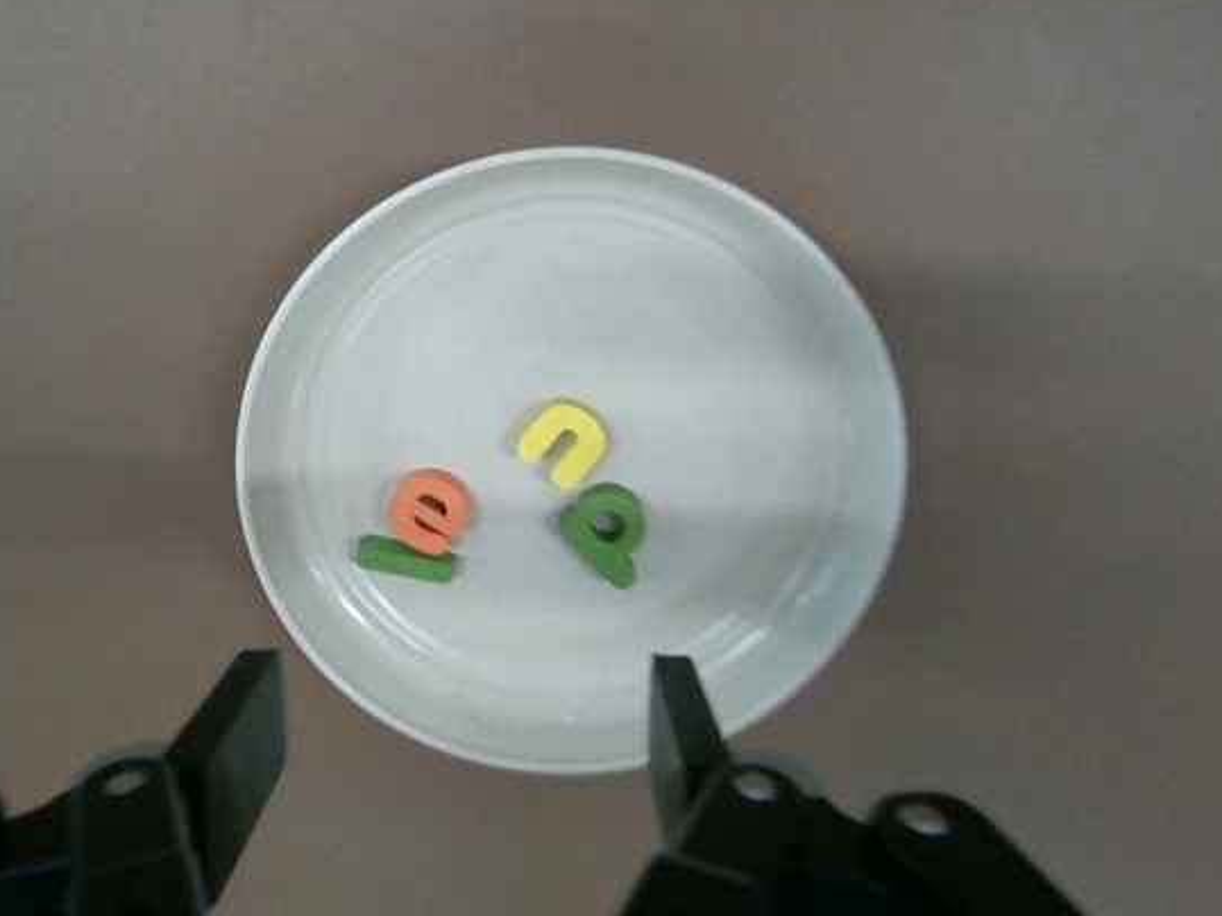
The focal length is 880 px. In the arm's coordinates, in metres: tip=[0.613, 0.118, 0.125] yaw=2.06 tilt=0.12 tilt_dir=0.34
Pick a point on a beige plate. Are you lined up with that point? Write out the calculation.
Beige plate: at (703, 325)
Going straight down, the gripper lands at: (498, 475)
Error right in the picture ≈ 0.063 m
Error up in the picture ≈ 0.048 m
Picture right, in the arm's axes = (cos(yaw), sin(yaw)) = (cos(2.06), sin(2.06)) = (-0.470, 0.883)
Picture up, in the arm's axes = (-sin(yaw), cos(yaw)) = (-0.883, -0.470)
Move = error right × picture right + error up × picture up = 0.063 × (-0.470, 0.883) + 0.048 × (-0.883, -0.470) = (-0.072, 0.033) m
Target = tip + move = (0.613, 0.118) + (-0.072, 0.033) = (0.541, 0.151) m
Distance to move = √((-0.072)² + 0.033²) = 0.079 m
Lined up (within 0.02 m)? 0.079 ≥ 0.02, so no
